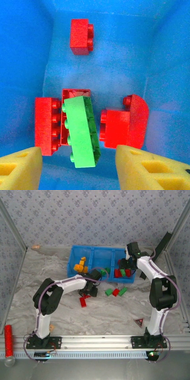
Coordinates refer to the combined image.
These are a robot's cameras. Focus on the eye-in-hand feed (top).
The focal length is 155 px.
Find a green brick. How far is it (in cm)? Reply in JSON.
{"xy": [80, 132], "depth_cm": 13.9}
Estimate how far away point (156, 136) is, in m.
0.133
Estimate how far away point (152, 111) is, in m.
0.151
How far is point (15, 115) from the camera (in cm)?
14.5
